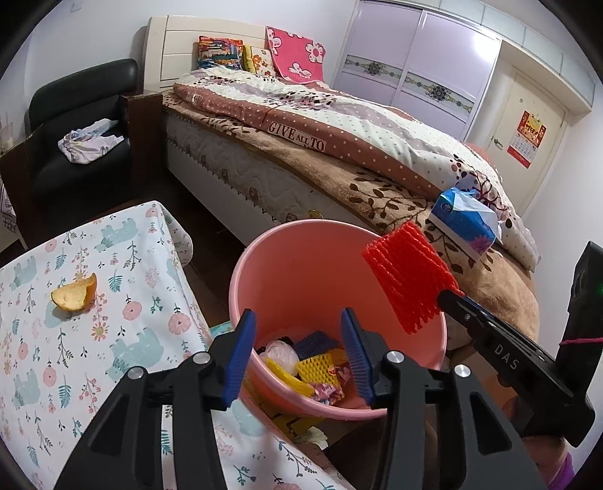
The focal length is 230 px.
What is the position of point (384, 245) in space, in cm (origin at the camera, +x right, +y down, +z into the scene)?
(7.1, -0.9, 18.6)

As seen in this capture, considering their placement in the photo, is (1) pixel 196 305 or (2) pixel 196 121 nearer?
(1) pixel 196 305

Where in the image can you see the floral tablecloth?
(57, 377)

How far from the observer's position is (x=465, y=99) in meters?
1.494

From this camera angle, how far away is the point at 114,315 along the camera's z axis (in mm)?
169

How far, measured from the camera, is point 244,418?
14.0 cm

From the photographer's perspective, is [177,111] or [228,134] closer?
[228,134]

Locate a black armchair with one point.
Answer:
(75, 124)

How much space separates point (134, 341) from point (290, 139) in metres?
0.547

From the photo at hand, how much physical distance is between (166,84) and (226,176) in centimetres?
119.0

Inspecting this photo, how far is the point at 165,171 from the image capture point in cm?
107.0

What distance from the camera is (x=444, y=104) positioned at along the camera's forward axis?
168.6 centimetres

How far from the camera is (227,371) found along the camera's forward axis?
0.073 metres

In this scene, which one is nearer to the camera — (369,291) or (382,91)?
(369,291)

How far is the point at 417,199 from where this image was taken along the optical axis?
1.485 ft

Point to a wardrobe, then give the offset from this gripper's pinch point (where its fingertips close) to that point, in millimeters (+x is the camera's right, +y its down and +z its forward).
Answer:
(407,72), offset (1197, -2073, 1632)

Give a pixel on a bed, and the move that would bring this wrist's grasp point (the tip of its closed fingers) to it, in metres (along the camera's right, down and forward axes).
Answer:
(320, 151), offset (0.050, -0.282, 0.381)

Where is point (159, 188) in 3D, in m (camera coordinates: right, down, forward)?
(-0.778, -0.376, 1.086)

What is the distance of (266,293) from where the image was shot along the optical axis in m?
0.285

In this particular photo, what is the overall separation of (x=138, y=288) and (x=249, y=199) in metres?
0.536

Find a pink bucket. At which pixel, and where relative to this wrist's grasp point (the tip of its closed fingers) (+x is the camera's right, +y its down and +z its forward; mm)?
(302,264), offset (3, -24, 173)

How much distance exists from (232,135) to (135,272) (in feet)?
1.763

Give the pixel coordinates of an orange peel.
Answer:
(75, 296)
